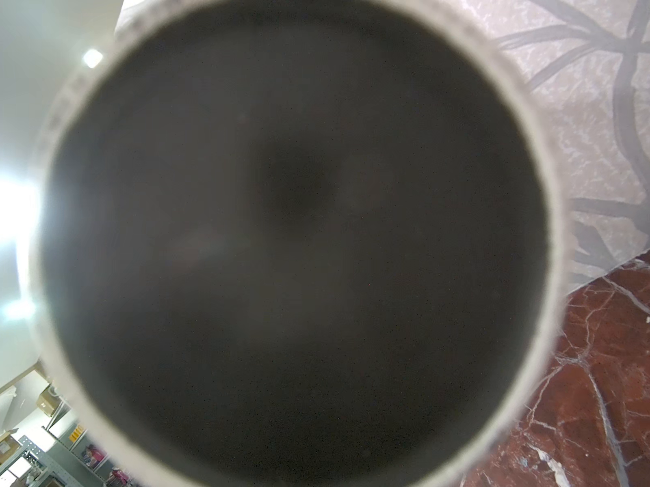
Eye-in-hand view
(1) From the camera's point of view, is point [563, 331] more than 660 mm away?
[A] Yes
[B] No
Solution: [B]
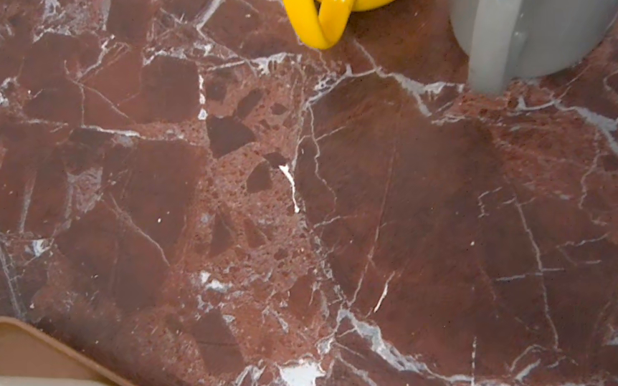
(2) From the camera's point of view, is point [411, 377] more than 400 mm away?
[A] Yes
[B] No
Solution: [B]
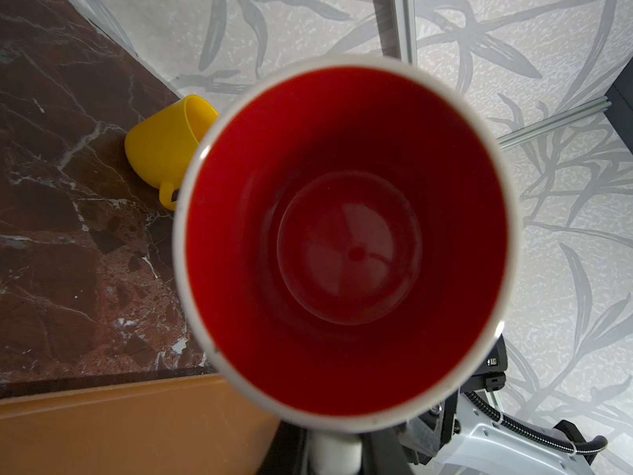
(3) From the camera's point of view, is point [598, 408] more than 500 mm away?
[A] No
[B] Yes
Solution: [B]
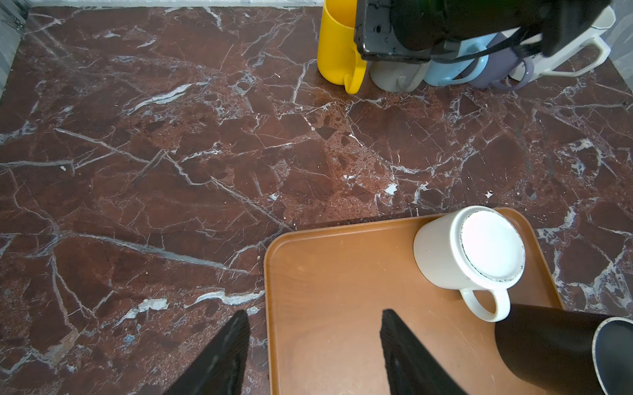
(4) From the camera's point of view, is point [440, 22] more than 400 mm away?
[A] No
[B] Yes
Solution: [A]
